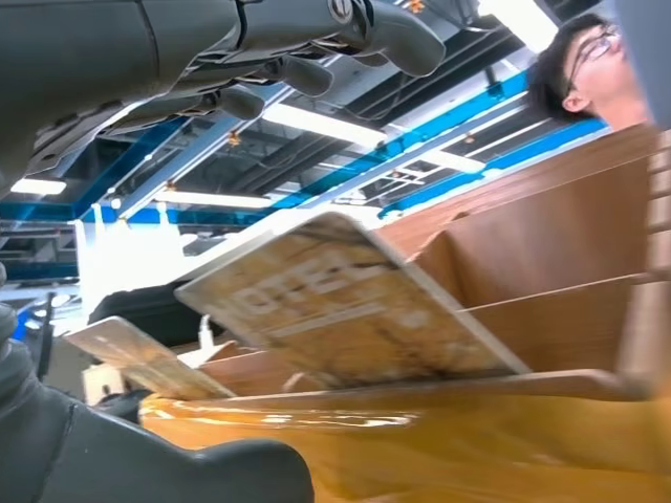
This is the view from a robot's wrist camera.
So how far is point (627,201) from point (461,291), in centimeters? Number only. 7.9
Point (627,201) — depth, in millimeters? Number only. 179
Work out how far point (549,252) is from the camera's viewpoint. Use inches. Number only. 7.8
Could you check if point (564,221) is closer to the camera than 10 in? Yep
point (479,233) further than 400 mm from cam Nope
